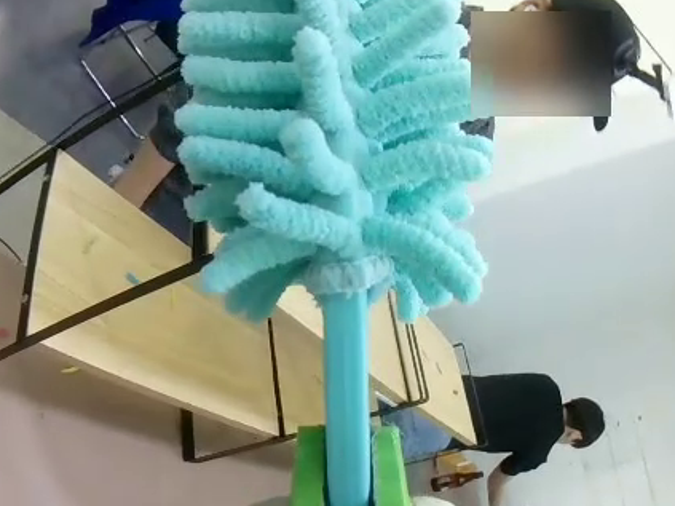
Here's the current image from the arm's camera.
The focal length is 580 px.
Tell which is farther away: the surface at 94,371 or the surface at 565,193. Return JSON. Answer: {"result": "surface at 565,193"}
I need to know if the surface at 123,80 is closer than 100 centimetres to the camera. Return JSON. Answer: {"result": false}
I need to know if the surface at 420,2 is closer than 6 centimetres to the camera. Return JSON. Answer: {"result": false}
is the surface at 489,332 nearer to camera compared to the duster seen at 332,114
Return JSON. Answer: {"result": false}
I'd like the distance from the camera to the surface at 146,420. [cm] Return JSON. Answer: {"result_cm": 72.1}
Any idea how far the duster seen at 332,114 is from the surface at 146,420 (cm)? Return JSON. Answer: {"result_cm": 70.5}
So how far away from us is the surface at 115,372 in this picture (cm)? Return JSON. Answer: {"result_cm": 48.7}
